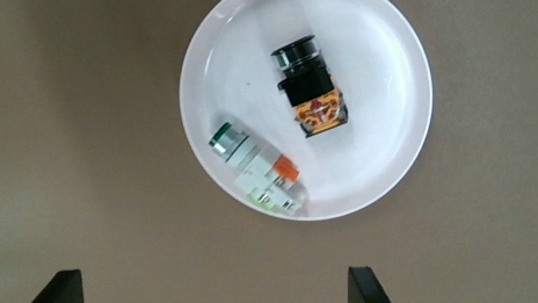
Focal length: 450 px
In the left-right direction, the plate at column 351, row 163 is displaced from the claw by 9.3 centimetres to the right.
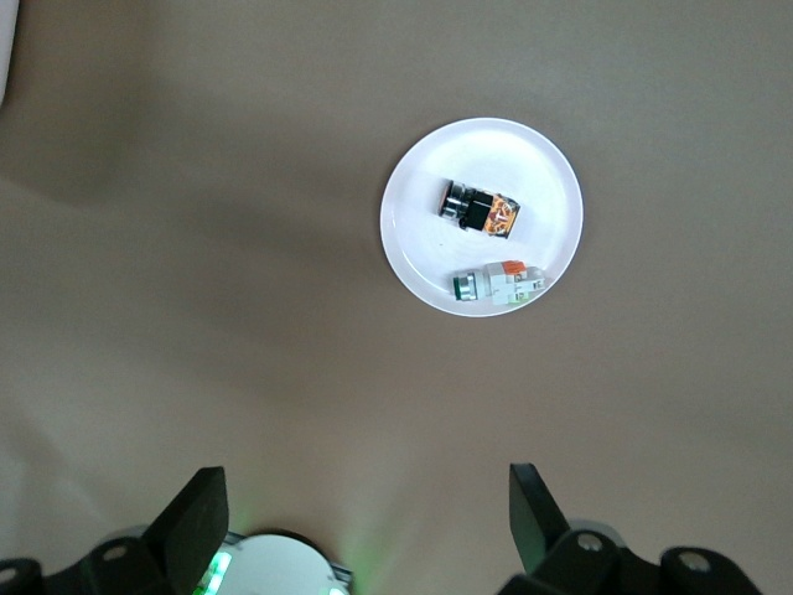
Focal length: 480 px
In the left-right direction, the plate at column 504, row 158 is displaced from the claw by 10.8 centimetres to the right.
